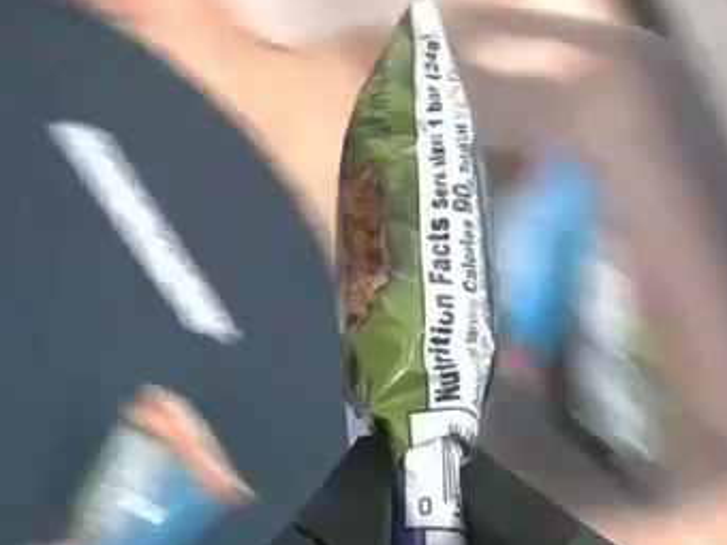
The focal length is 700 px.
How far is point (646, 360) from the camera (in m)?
0.298
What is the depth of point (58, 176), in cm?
25.5
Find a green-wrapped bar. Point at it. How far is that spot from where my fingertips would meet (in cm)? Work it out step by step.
Where the fingertips would meet: at (409, 465), depth ≈ 10.9 cm
Green-wrapped bar: at (420, 214), depth ≈ 9.7 cm
Forward = object depth - fingertip depth = 9.7 - 10.9 = -1.2 cm
Right of the fingertips ≈ 0.0 cm
Down from the fingertips ≈ -3.7 cm
Distance = √(forward² + right² + down²) = √((-1.2)² + 0.0² + (-3.7)²) = 3.9 cm
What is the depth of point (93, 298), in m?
0.243
